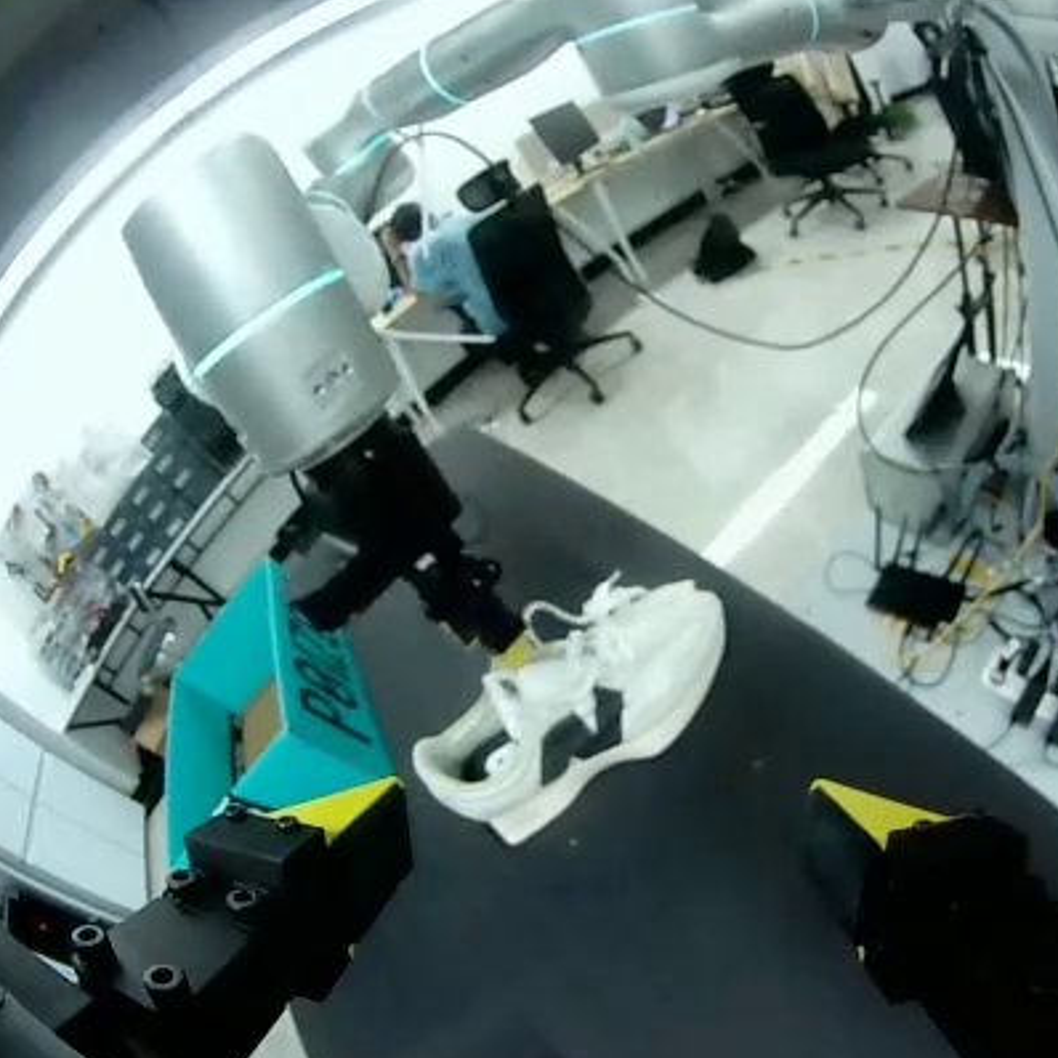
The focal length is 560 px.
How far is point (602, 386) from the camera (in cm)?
244.6
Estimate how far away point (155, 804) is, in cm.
238.6
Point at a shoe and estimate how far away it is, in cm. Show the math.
Location: (604, 695)
Edges: (482, 819), (677, 583)
Size in the image = sqrt((677 - 482)**2 + (819 - 583)**2) = 306 px
Real size ~ 25.6 cm
Depth = focal length * real size / size in the image = 560 * 25.6 / 306 = 46.8 cm
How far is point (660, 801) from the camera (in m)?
0.426
